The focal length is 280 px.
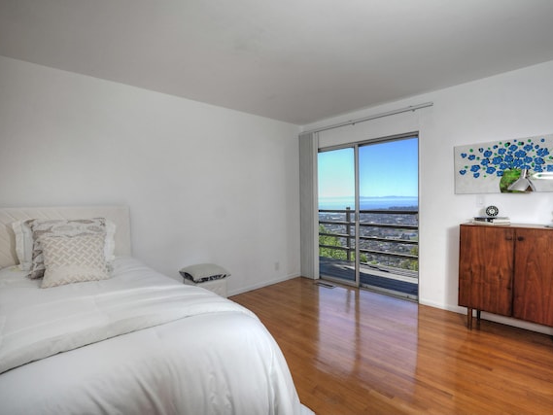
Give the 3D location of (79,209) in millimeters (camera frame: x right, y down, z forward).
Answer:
(-1809, 17, 2655)

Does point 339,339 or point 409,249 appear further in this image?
point 409,249

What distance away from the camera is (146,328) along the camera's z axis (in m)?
1.30

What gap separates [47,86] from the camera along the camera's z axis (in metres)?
2.58

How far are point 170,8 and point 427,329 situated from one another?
3.36 metres

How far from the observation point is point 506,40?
2.12 meters

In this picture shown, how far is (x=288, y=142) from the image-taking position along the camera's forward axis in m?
4.56

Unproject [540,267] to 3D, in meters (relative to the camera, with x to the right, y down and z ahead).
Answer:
(2.24, 0.51, 2.30)

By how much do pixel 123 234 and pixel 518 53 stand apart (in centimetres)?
398

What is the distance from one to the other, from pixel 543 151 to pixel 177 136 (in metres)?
3.76

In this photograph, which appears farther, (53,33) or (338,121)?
(338,121)

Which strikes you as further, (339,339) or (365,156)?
(365,156)

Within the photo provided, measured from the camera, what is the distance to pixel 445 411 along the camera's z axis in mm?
1645

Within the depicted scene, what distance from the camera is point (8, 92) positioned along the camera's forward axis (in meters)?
2.43

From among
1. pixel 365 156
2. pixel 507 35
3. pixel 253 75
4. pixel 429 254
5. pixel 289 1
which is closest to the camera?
pixel 289 1

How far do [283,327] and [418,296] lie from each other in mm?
1792

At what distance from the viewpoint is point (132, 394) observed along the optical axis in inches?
40.5

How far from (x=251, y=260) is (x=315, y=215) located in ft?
4.16

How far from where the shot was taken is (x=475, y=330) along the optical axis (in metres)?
2.66

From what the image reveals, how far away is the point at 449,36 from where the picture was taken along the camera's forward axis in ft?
6.81

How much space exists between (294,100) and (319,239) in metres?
2.28

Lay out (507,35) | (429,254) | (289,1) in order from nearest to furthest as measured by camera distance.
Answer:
(289,1)
(507,35)
(429,254)

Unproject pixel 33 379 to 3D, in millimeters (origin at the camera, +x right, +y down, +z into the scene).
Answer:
(-809, 574, 968)
